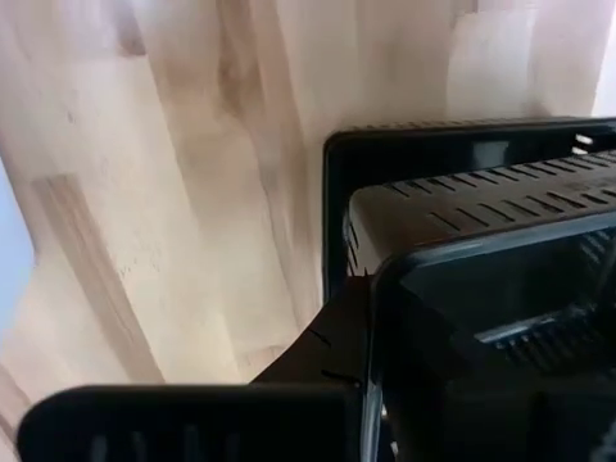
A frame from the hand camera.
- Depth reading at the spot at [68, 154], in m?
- 0.188 meters
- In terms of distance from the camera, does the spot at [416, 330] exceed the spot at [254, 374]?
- no
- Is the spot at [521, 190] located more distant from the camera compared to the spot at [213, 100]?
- no
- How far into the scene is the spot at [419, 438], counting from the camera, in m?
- 0.072 meters
